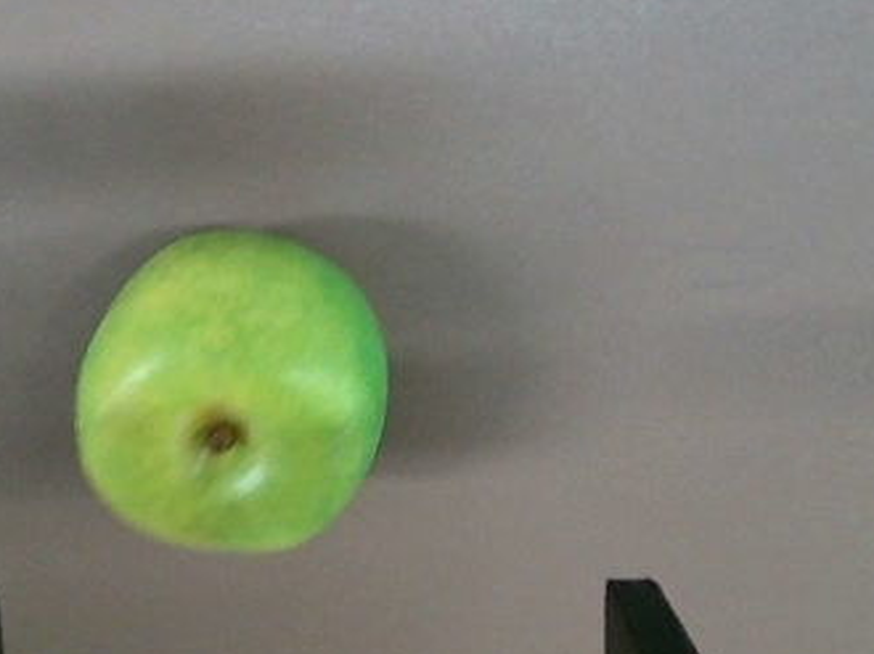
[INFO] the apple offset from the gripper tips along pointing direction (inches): 3.2
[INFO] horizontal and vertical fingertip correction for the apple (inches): 0.9 left / 0.5 up
